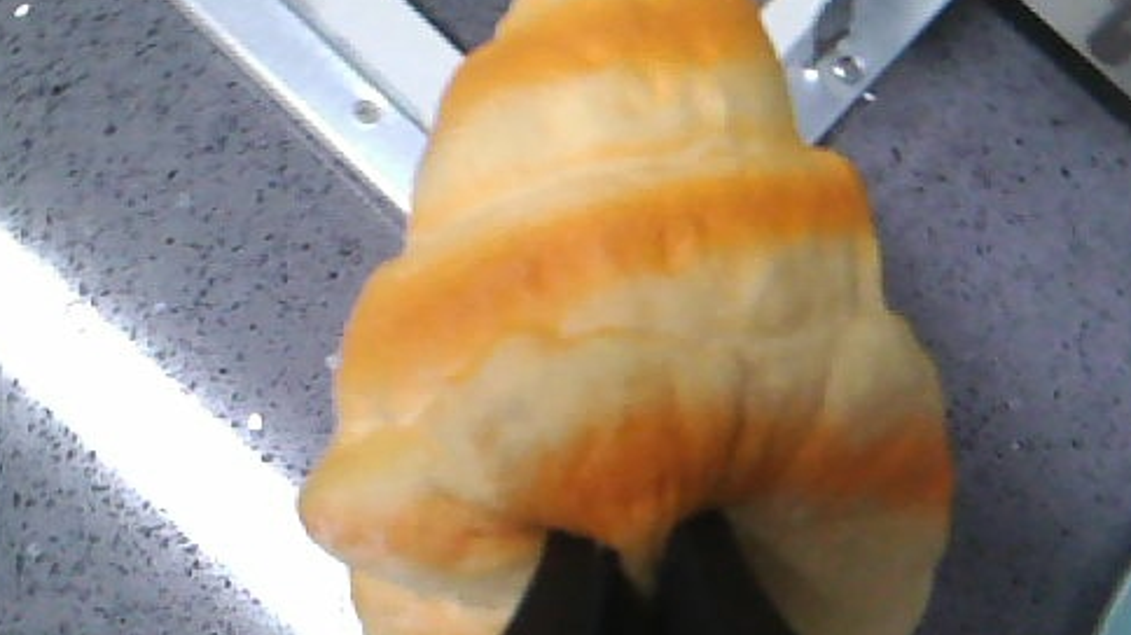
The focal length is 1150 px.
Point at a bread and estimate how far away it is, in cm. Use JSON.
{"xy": [629, 330], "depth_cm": 11.3}
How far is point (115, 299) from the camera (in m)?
0.301
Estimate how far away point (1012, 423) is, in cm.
31.9
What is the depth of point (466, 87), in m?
0.132
